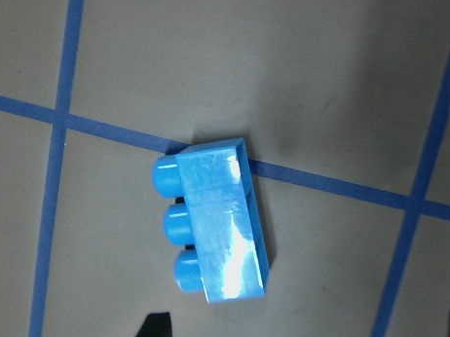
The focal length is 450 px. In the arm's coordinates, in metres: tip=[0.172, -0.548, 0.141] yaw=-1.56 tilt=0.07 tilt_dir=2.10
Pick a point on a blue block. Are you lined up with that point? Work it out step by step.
Blue block: at (217, 220)
Spot straight below the gripper: (310, 210)
Gap right in the image: about -0.054 m
Gap up in the image: about 0.005 m (measured in the arm's xy plane; from this camera angle, the point appears below the landing spot)
Image right, in the arm's axes = (cos(yaw), sin(yaw)) = (cos(-1.56), sin(-1.56)) = (0.011, -1.000)
Image up, in the arm's axes = (-sin(yaw), cos(yaw)) = (1.000, 0.011)
Move = gap right * image right + gap up * image up = -0.054 * (0.011, -1.000) + 0.005 * (1.000, 0.011) = (0.004, 0.054) m
Target = tip + move = (0.172, -0.548) + (0.004, 0.054) = (0.176, -0.494) m
Distance to move = sqrt(0.004^2 + 0.054^2) = 0.054 m
Lined up (within 0.02 m)? 0.054 >= 0.02, so no
